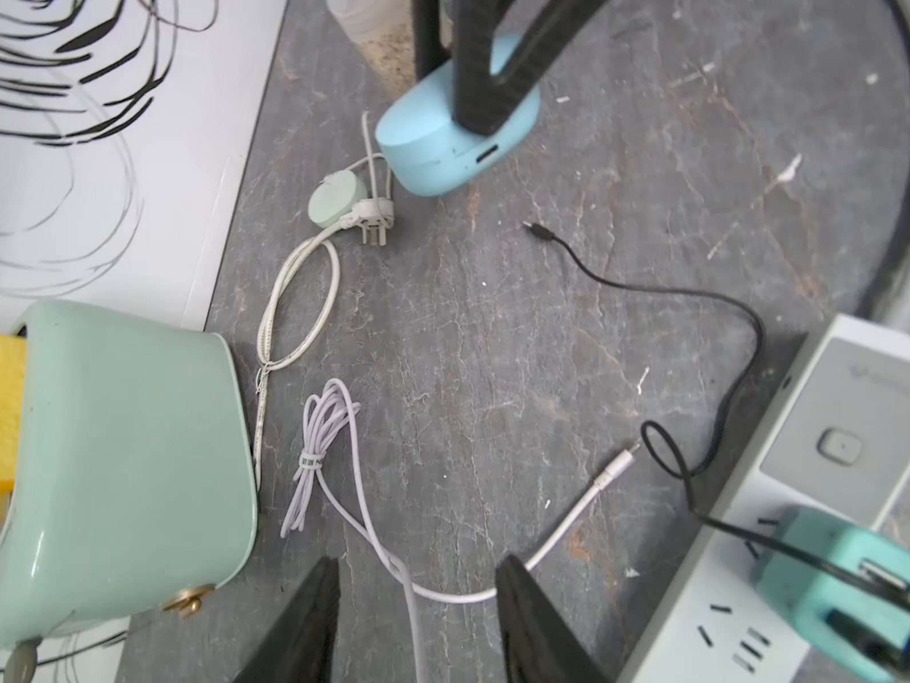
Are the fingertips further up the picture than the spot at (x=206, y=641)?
Yes.
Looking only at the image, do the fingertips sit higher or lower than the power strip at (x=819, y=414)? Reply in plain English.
The fingertips are lower in the image.
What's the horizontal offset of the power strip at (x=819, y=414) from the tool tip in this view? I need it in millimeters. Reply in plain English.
The sideways correction needed to align the end effector with the power strip at (x=819, y=414) is 177 mm to the right.
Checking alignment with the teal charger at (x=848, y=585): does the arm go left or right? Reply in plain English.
Measured against the claw, the teal charger at (x=848, y=585) lies right.
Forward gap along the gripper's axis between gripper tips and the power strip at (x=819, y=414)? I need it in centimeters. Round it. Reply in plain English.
The approach depth from the fingertips to the power strip at (x=819, y=414) is about 7 cm.
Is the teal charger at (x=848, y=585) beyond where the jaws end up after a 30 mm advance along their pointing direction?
No
